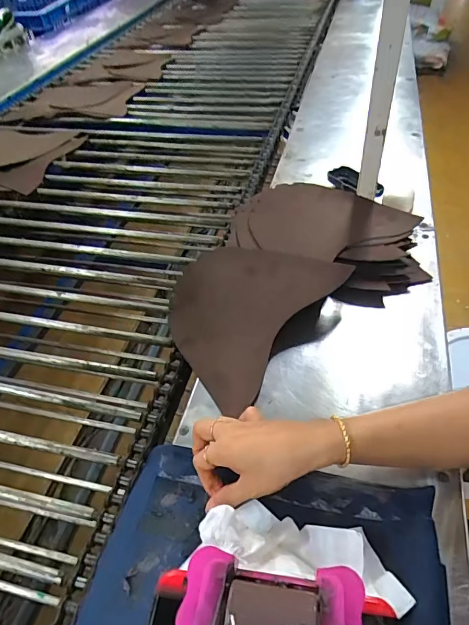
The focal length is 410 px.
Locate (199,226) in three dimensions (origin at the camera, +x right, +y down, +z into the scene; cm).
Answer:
(-6.4, -16.1, 77.3)

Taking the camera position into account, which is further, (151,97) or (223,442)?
(151,97)

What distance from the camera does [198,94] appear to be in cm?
119.2

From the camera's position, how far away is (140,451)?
1.544ft

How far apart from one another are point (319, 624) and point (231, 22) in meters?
2.094

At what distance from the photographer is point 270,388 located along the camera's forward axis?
489 mm

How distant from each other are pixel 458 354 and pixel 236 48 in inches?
50.27

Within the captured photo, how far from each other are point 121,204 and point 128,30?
1.268 m

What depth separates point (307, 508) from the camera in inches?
15.38

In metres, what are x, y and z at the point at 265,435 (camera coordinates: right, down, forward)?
(0.028, 0.110, 0.369)

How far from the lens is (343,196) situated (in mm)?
672

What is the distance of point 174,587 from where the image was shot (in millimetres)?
281

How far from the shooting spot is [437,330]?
0.525 metres

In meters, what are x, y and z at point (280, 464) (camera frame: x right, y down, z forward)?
(0.039, 0.130, 0.352)

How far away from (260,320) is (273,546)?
0.875ft

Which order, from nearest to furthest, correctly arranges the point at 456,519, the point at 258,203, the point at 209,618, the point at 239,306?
the point at 209,618 < the point at 456,519 < the point at 239,306 < the point at 258,203

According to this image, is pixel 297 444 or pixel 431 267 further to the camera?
pixel 431 267

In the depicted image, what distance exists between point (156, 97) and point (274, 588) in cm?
127.2

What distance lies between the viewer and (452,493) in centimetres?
39.3

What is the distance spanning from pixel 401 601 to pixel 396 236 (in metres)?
0.455

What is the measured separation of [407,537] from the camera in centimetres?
35.6

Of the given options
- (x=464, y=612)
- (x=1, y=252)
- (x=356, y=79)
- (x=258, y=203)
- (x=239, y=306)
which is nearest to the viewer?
(x=464, y=612)
